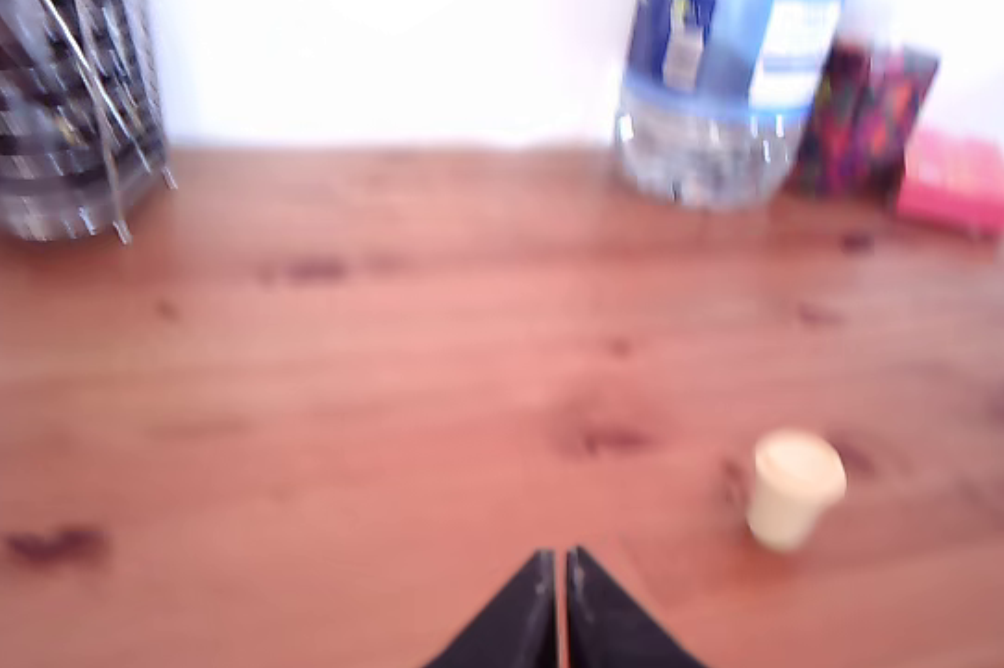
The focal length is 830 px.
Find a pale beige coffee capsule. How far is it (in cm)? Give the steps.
Pixel: (801, 483)
Endpoints: (790, 550), (805, 432)
Size in pixels = sqrt((805 - 790)^2 + (550 - 432)^2) = 119 px
Physical size: about 5.2 cm
Distance = focal length * physical size / size in pixels = 830 * 5.2 / 119 = 36.3 cm
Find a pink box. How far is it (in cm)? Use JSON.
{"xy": [960, 187], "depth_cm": 69.0}
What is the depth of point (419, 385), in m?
0.436
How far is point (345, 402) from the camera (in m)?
0.417
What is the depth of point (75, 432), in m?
0.376
